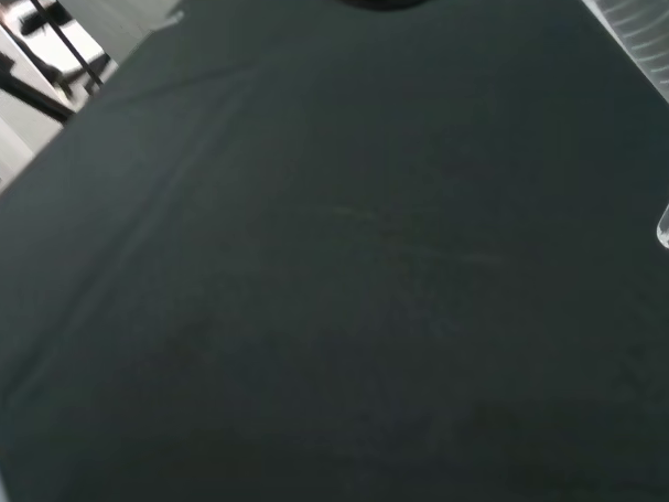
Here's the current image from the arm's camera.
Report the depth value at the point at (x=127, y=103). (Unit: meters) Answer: approximately 0.626 m
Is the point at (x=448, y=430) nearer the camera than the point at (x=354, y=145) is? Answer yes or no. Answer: yes
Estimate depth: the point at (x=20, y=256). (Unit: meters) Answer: approximately 0.487 m
